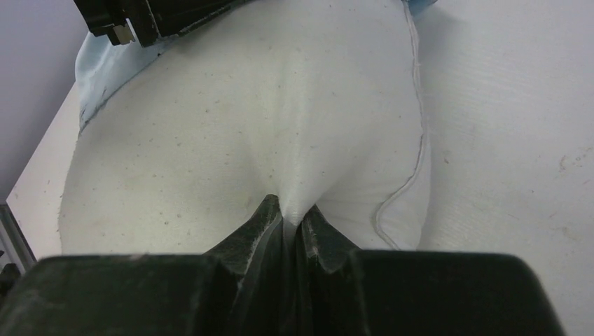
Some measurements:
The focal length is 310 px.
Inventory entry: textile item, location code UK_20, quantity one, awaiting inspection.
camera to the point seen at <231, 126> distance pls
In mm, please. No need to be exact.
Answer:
About 155mm.
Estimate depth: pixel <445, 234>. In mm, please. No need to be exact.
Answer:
About 242mm.
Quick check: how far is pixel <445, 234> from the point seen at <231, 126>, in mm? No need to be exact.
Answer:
About 191mm.
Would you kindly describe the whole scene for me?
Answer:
A large piece of white fabric with some light blue material at its edges lies on a pale surface. The dark jaws of a gripper reach in from the bottom of the view, where the cloth is bunched into folds between them. Another black object is partly visible at the top, against the fabric.
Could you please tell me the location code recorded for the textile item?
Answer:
The recorded location code is UK_20.
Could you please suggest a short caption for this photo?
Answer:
Gripper over pale fabric
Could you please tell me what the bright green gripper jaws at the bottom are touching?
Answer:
The jaws are black, not green; they're touching white fabric.
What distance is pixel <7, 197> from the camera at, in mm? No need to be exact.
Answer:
About 637mm.
